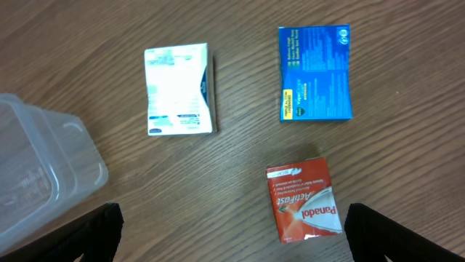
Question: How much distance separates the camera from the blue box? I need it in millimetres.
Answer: About 276 mm.

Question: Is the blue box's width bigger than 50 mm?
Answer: yes

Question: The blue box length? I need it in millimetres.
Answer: 111 mm, roughly.

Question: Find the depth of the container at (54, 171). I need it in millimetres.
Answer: The depth is 231 mm.

